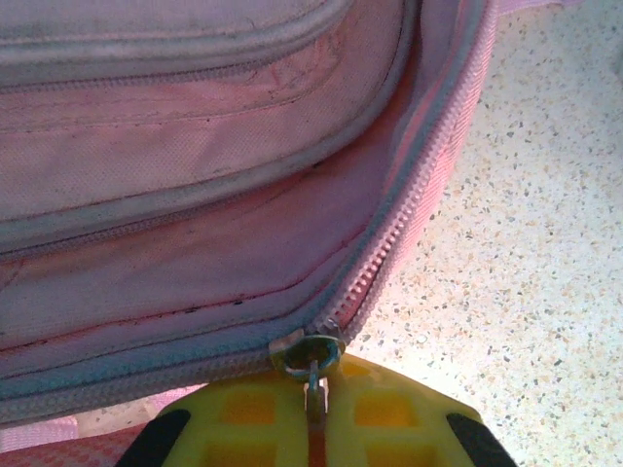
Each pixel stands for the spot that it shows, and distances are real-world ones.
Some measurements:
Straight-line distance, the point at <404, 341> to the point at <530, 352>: 76mm.
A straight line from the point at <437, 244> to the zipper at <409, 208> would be 114mm long.
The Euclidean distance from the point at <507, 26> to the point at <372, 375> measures 230mm.
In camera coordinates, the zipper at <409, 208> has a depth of 91mm.
